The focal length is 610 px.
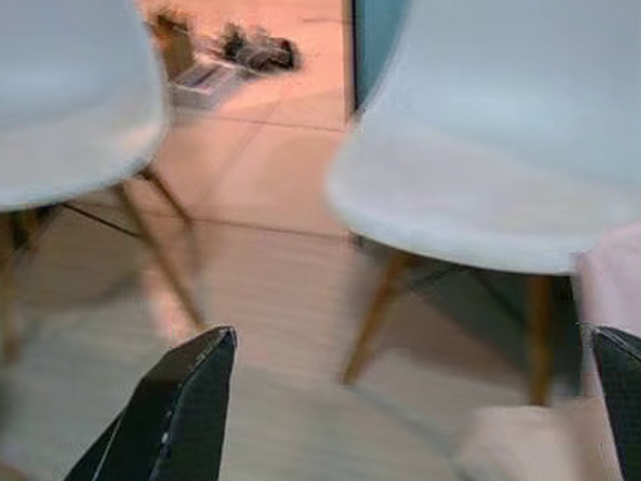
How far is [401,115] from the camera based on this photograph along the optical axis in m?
0.942

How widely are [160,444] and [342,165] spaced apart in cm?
80.6

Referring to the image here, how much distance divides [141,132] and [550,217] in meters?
0.632

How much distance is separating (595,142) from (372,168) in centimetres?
31.3

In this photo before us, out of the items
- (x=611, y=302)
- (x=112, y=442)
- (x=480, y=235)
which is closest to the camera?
(x=112, y=442)

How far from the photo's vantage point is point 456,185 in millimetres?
820

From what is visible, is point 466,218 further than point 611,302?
Yes

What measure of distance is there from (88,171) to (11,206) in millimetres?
119

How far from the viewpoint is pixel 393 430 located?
3.222 feet

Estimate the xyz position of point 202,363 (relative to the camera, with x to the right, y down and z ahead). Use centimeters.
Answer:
(-1.8, 1.9, 9.4)

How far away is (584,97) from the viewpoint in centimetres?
86.5

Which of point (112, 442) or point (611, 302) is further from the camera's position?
point (611, 302)

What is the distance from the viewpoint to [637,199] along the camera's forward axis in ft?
2.470

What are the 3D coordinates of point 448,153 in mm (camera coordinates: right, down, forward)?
(187, -126, 877)

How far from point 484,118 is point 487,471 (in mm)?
602

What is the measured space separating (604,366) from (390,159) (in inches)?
30.76

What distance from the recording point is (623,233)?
0.339 metres

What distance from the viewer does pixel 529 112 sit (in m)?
0.898

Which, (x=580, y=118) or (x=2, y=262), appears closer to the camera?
(x=580, y=118)

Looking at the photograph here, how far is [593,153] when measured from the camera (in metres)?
0.822

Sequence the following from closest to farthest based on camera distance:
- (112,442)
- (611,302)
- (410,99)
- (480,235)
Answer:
(112,442), (611,302), (480,235), (410,99)

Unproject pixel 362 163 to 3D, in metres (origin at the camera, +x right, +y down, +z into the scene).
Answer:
(0.060, -0.109, 0.869)

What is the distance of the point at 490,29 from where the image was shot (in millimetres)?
903
